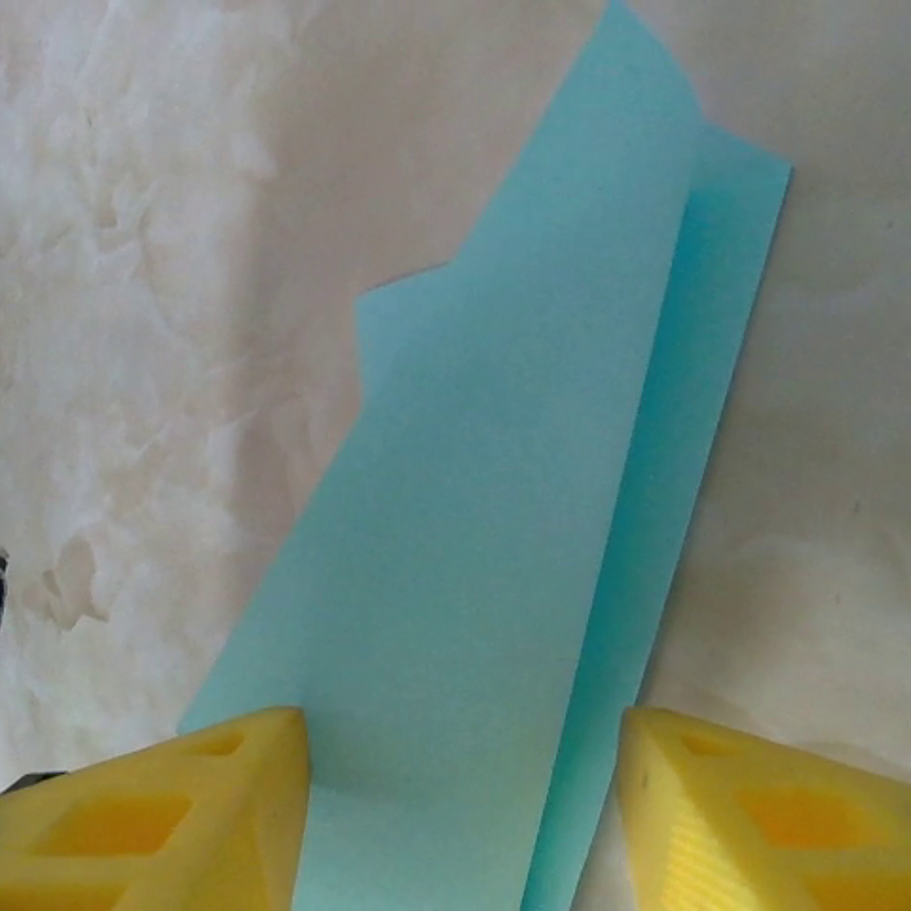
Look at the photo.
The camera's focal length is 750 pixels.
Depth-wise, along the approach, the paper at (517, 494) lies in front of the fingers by 1.1 cm.
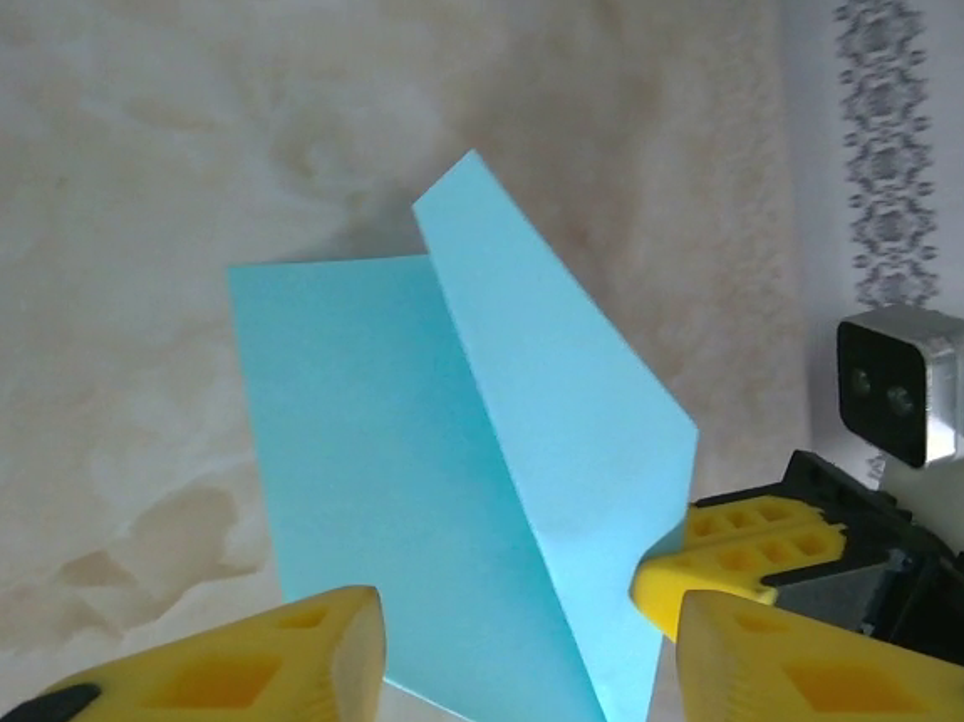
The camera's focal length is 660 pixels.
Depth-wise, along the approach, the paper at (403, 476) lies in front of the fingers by 9.8 cm.
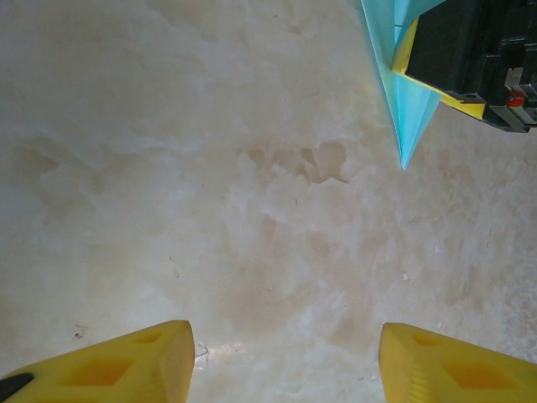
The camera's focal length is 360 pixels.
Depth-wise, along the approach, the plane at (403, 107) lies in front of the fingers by 19.4 cm.
